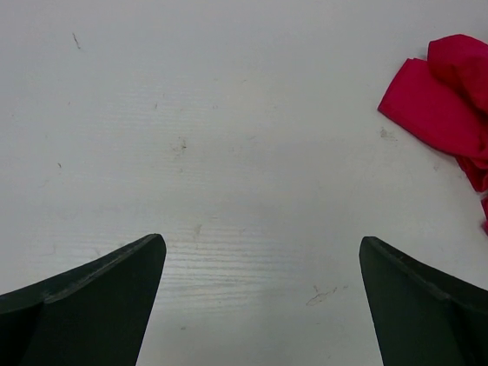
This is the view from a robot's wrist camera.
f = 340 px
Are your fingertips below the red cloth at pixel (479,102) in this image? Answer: Yes.
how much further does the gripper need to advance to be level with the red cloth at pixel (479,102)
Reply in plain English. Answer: Along where the gripper points, the separation between its tips and the red cloth at pixel (479,102) is 0.204 m.
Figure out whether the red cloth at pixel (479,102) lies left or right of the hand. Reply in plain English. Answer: Horizontally, the red cloth at pixel (479,102) is offset from the gripper to the right.
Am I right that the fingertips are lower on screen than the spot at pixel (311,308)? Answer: No.
